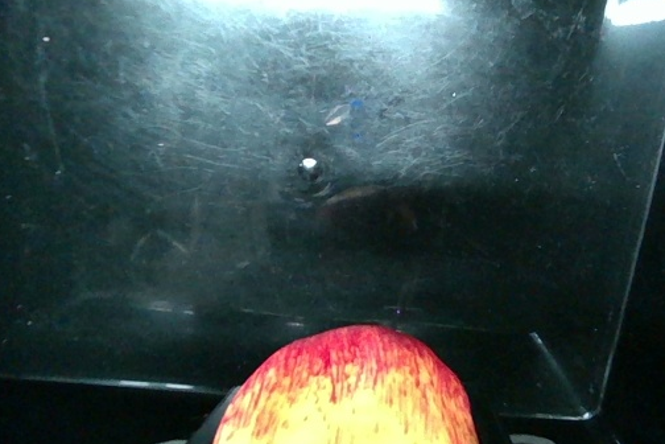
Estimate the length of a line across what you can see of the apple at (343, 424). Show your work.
Real size: about 5.8 cm
Endpoints: (219, 424), (474, 424)
Size in the image = 474 - 219 = 255 px
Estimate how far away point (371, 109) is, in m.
0.211
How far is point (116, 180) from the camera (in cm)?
21.2
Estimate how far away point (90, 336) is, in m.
0.228
